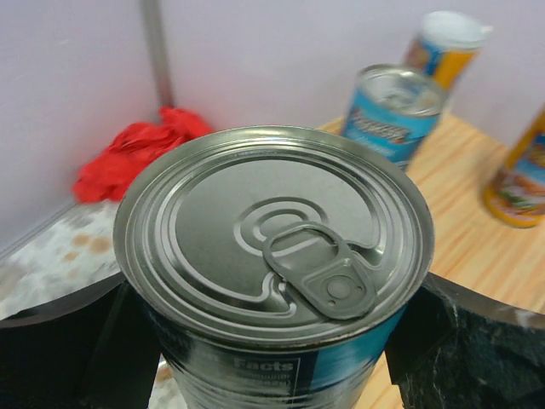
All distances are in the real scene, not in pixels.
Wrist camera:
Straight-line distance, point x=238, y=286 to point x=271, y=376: 0.020m.
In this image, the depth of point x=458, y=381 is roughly 0.075m.
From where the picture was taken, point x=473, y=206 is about 0.378m away.
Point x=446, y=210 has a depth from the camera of 0.373m.
